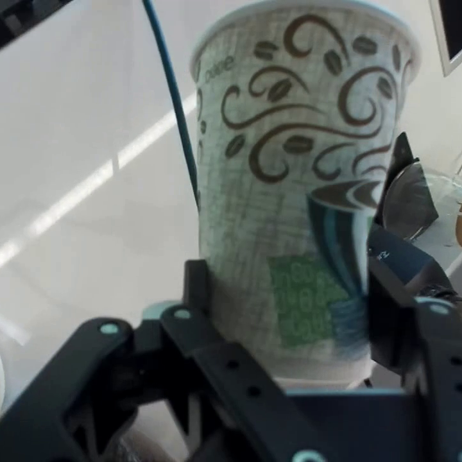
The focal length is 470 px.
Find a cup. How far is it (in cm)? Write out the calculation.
Pixel: (304, 65)
Endpoints: (197, 171), (379, 199)
Size in the image = √((379 - 197)² + (199 - 171)²) = 184 px
Real size ≈ 5.7 cm
Depth = focal length × real size / size in the image = 470 × 5.7 / 184 = 14.6 cm
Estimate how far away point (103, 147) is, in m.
0.506
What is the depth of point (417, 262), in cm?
49.8
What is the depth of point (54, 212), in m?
0.493
